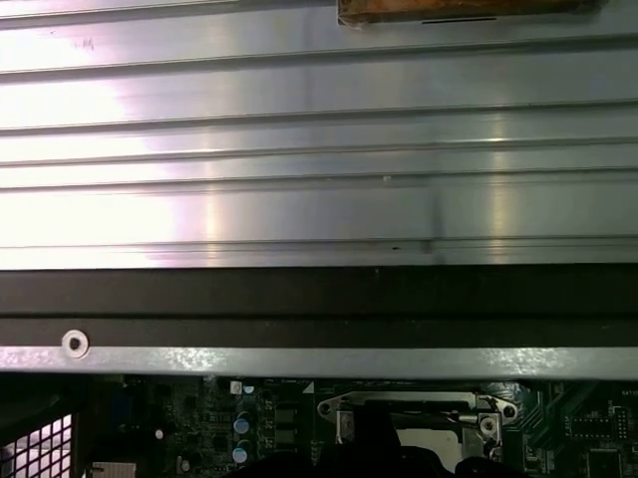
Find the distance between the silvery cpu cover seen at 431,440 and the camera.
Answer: 19.6 centimeters
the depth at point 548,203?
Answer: 24.1 centimeters
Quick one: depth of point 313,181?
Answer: 25.4 centimeters
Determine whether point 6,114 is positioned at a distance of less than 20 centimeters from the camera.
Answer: no
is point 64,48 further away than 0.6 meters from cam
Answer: no
